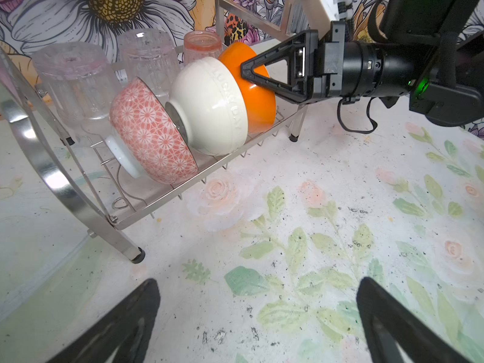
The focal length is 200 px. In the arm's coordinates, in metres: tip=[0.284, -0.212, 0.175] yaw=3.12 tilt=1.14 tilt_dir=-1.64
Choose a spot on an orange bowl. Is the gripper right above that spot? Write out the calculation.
Orange bowl: at (257, 96)
Where the gripper would land: (241, 325)
Offset right in the picture ≈ 0.005 m
Offset up in the picture ≈ 0.207 m
Picture right, in the arm's axes = (cos(yaw), sin(yaw)) = (cos(3.12), sin(3.12)) = (-1.000, 0.022)
Picture up, in the arm's axes = (-sin(yaw), cos(yaw)) = (-0.022, -1.000)
Move = offset right · picture right + offset up · picture up = 0.005 · (-1.000, 0.022) + 0.207 · (-0.022, -1.000) = (-0.010, -0.207) m
Goal = tip + move = (0.284, -0.212) + (-0.010, -0.207) = (0.274, -0.419) m
Length of the move = √((-0.010)² + (-0.207)²) = 0.207 m
Lined up (within 0.02 m)? 0.207 ≥ 0.02, so no
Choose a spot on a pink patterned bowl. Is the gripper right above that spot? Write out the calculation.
Pink patterned bowl: at (140, 120)
Where the gripper would land: (241, 325)
Offset right in the picture ≈ -0.102 m
Offset up in the picture ≈ 0.129 m
Picture right, in the arm's axes = (cos(yaw), sin(yaw)) = (cos(3.12), sin(3.12)) = (-1.000, 0.022)
Picture up, in the arm's axes = (-sin(yaw), cos(yaw)) = (-0.022, -1.000)
Move = offset right · picture right + offset up · picture up = -0.102 · (-1.000, 0.022) + 0.129 · (-0.022, -1.000) = (0.099, -0.131) m
Goal = tip + move = (0.284, -0.212) + (0.099, -0.131) = (0.383, -0.343) m
Length of the move = √(0.099² + (-0.131)²) = 0.164 m
Lined up (within 0.02 m)? 0.164 ≥ 0.02, so no
